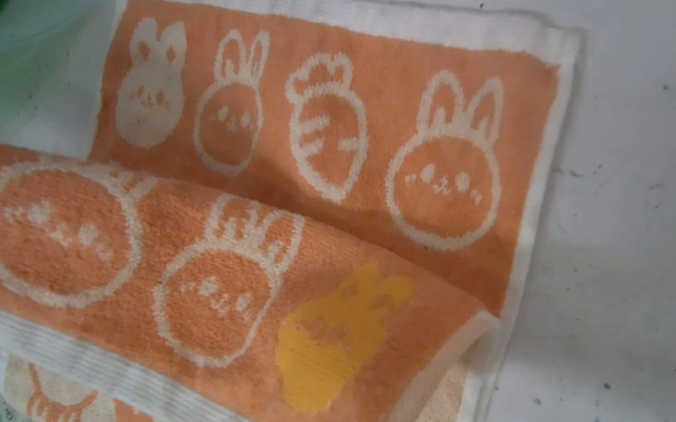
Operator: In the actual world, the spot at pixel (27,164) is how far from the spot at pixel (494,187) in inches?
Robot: 7.0
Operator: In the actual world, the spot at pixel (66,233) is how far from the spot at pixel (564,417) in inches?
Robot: 7.7
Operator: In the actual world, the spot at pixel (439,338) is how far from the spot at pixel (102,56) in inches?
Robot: 10.0
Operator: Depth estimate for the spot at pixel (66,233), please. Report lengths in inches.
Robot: 5.8
